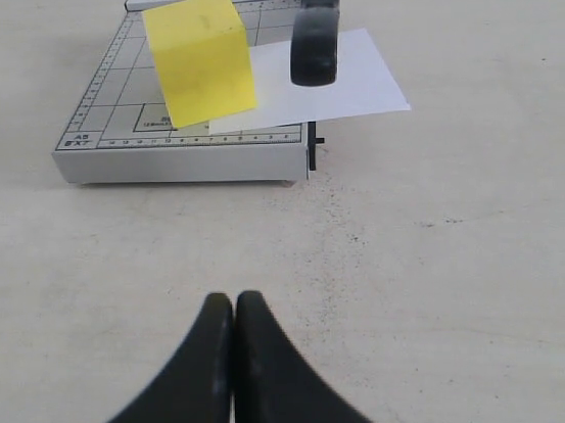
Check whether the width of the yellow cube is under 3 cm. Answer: no
